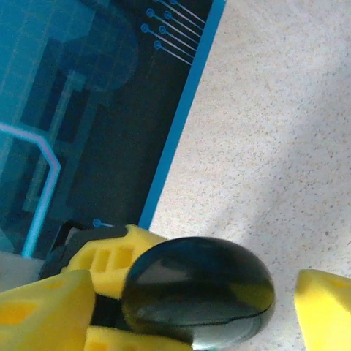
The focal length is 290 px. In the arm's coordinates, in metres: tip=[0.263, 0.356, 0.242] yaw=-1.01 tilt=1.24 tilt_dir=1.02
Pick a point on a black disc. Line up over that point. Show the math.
Black disc: at (200, 282)
Spot straight below the gripper: (194, 284)
Offset right in the image: about 0.018 m
Offset up in the image: about -0.003 m
Image right, in the arm's axes = (cos(yaw), sin(yaw)) = (cos(-1.01), sin(-1.01)) = (0.532, -0.847)
Image up, in the arm's axes = (-sin(yaw), cos(yaw)) = (0.847, 0.532)
Move = offset right * image right + offset up * image up = 0.018 * (0.532, -0.847) + (-0.003) * (0.847, 0.532) = (0.007, -0.017) m
New position = tip + move = (0.263, 0.356) + (0.007, -0.017) = (0.270, 0.339) m
Length of the move = sqrt(0.007^2 + (-0.017)^2) = 0.018 m
Lined up to begin with (within 0.02 m)? 0.018 < 0.02, so yes
